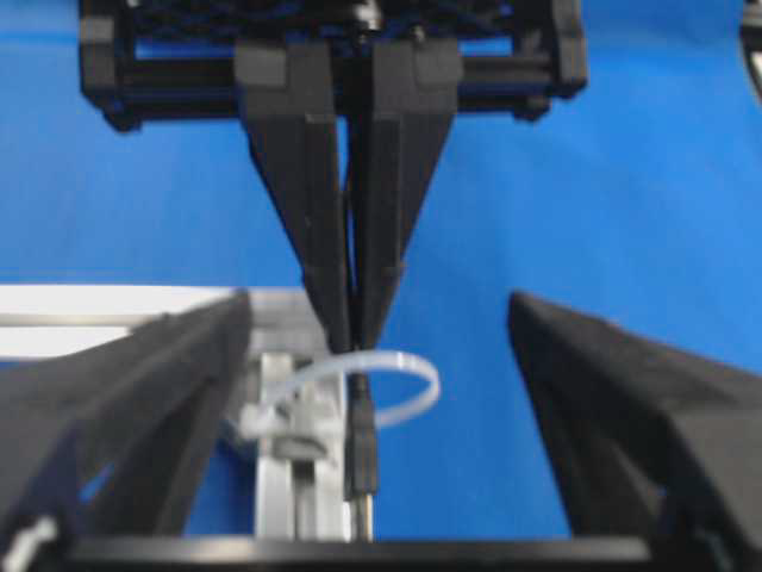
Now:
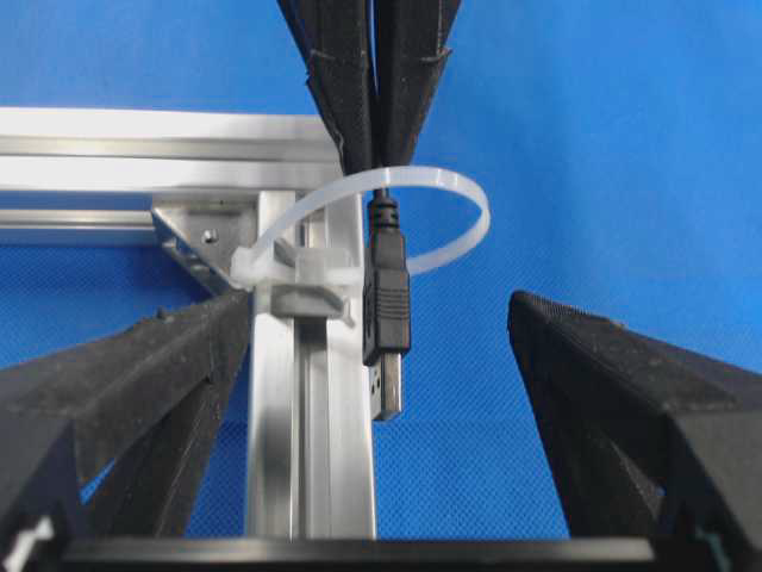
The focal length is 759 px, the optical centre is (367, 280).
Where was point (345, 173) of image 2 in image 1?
[330, 352]
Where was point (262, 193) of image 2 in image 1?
[264, 355]
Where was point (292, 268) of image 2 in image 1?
[288, 421]
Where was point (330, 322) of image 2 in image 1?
[318, 463]
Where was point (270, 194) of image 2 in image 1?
[271, 356]
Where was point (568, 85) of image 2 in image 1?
[515, 251]
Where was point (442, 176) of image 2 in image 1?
[402, 359]
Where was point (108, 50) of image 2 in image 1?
[138, 227]
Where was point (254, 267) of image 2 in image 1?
[258, 420]
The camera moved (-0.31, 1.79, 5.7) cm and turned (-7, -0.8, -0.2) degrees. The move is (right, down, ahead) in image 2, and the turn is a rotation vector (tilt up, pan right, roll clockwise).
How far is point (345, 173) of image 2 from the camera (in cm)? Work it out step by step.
Same point in image 1: (330, 352)
Lens distortion: small
Corrected for the turn = (330, 352) rotated by (7, 0.8, 0.2) degrees = (341, 259)
Disparity in y = 259 - 173 = 86 px
Pixels from centre = 259 - 280 = -21 px
Depth = (focal length · move down - pixels from centre · move ahead) / disparity = (759 · 1.79 - (-21) · 5.7) / 86 = (1358.61 - (-119.7)) / 86 = 1478.31 / 86 = 17.2 cm
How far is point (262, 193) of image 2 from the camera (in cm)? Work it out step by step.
Same point in image 1: (264, 355)
Lens distortion: small
Corrected for the turn = (264, 355) rotated by (7, 0.8, 0.2) degrees = (275, 262)
Disparity in y = 262 - 193 = 69 px
Pixels from centre = 262 - 280 = -18 px
Depth = (focal length · move down - pixels from centre · move ahead) / disparity = (759 · 1.79 - (-18) · 5.7) / 69 = (1358.61 - (-102.6)) / 69 = 1461.21 / 69 = 21.2 cm
